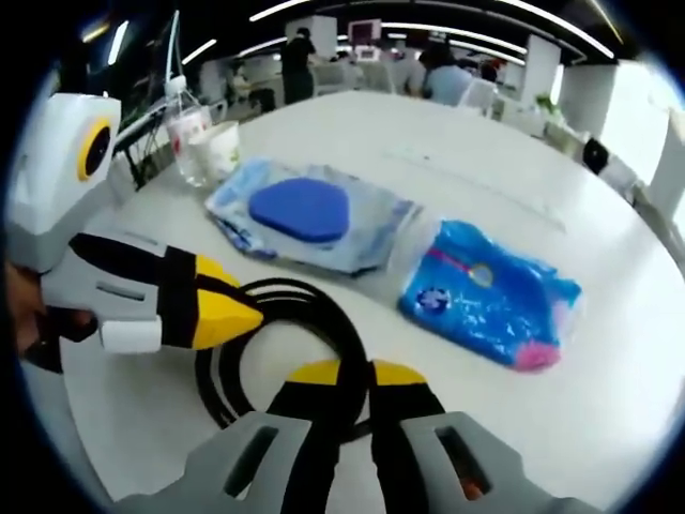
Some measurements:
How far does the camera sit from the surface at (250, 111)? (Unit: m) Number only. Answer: 3.003
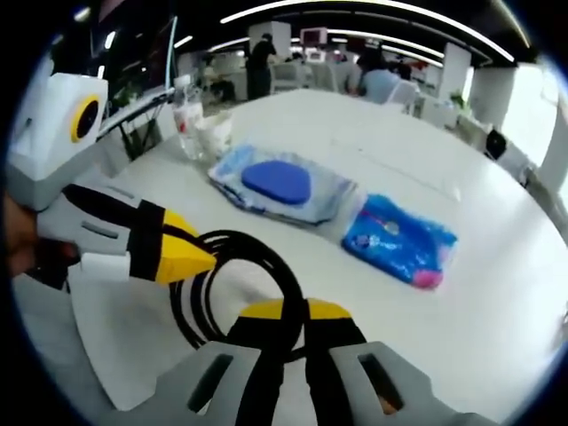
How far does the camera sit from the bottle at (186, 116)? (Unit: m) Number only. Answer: 0.272
